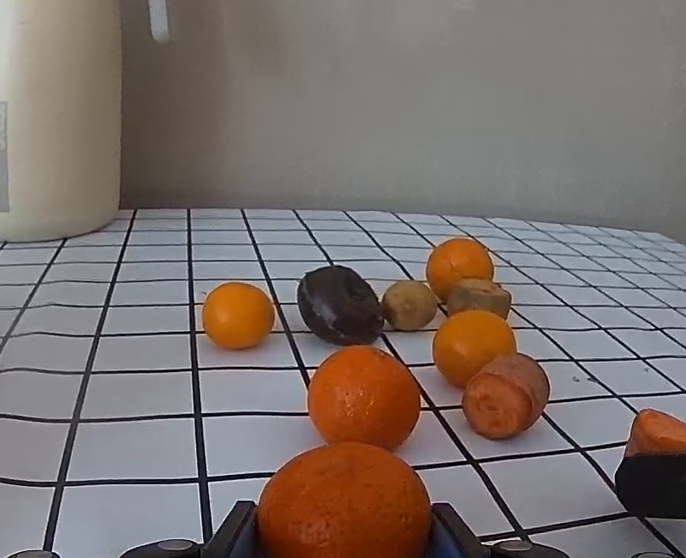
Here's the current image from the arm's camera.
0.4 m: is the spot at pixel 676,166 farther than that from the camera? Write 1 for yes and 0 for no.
1
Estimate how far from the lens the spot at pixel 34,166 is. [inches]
The camera is 16.4 in from the spot at pixel 34,166.
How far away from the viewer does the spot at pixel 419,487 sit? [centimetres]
It's about 13.6 cm away.
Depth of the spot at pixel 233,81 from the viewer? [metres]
The depth is 0.570 m.
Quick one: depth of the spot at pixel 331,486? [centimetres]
Close to 12.9 cm.
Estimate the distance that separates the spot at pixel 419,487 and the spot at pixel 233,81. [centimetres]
It comes to 50.6 cm.
